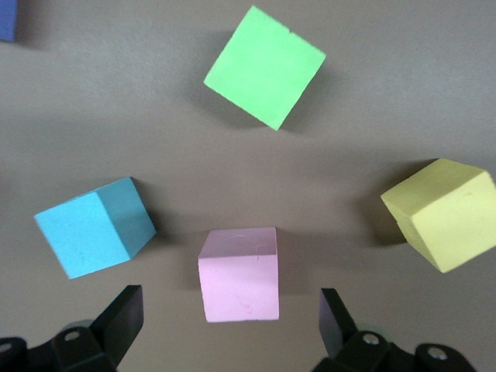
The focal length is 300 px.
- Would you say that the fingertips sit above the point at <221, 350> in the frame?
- yes
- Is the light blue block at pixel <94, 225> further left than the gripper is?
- yes
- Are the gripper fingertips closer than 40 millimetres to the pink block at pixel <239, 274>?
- no
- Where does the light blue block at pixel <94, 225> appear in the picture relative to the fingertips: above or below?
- above
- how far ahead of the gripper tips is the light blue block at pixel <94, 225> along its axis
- 73 millimetres
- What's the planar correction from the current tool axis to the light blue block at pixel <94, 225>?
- left 112 millimetres, up 27 millimetres
